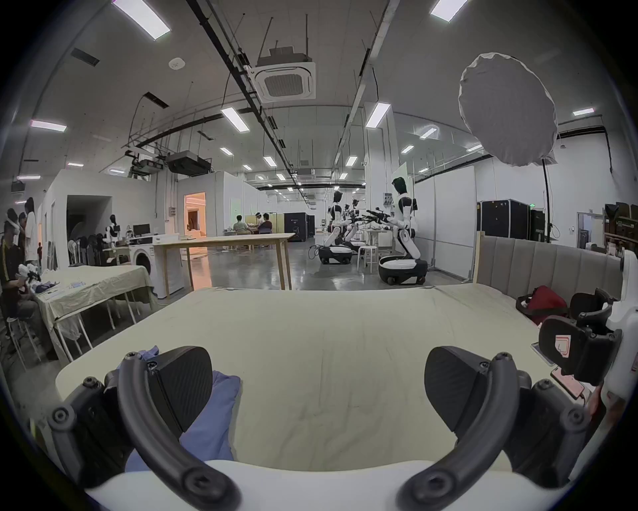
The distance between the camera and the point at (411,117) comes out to 5.2m.
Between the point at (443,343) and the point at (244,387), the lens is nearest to the point at (244,387).
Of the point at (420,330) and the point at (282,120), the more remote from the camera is the point at (282,120).
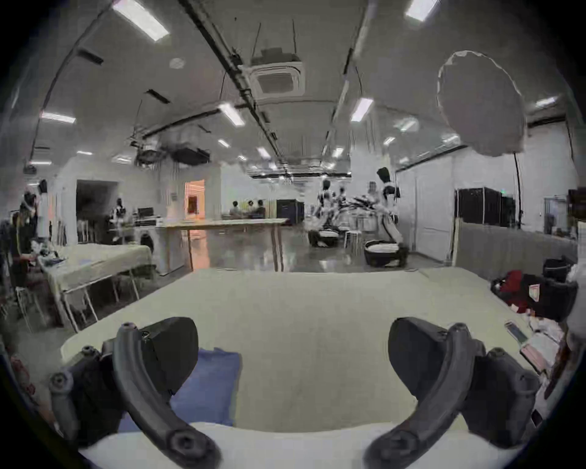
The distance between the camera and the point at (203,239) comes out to 5.7m.
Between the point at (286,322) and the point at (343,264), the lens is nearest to the point at (286,322).
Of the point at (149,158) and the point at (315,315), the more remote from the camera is the point at (149,158).
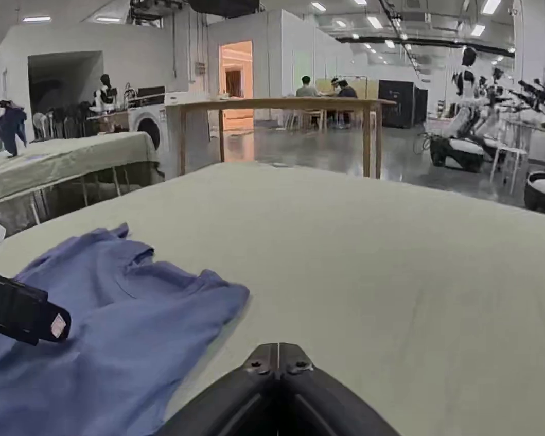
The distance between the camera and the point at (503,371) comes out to 0.2m.
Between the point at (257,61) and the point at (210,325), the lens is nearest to the point at (210,325).
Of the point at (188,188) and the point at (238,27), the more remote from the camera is the point at (238,27).
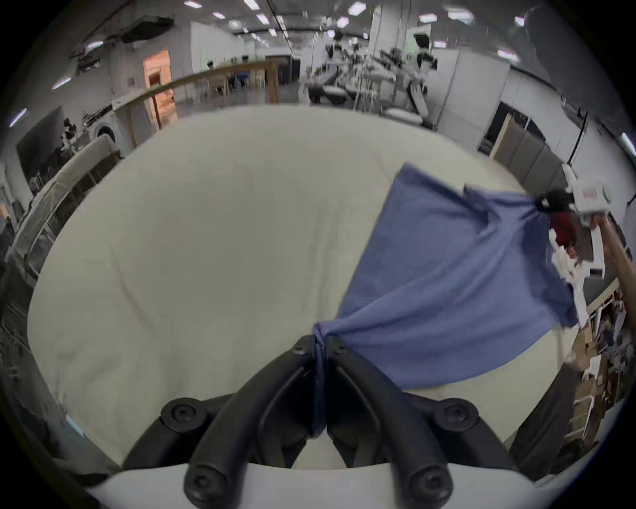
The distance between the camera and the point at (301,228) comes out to 0.2m.
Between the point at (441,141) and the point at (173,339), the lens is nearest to the point at (173,339).
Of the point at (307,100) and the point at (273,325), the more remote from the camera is the point at (307,100).
